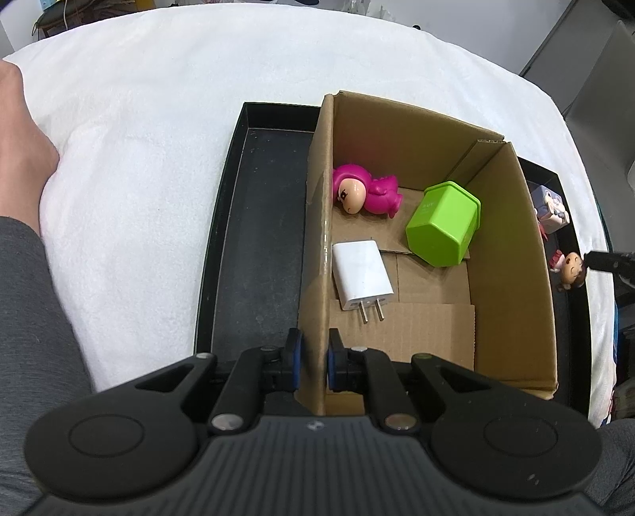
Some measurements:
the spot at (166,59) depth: 32.3cm
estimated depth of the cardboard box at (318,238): 14.7cm
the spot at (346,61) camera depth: 35.3cm
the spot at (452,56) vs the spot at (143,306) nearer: the spot at (143,306)
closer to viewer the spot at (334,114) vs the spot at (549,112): the spot at (334,114)
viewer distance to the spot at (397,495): 3.8cm
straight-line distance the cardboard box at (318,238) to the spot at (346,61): 35.1cm
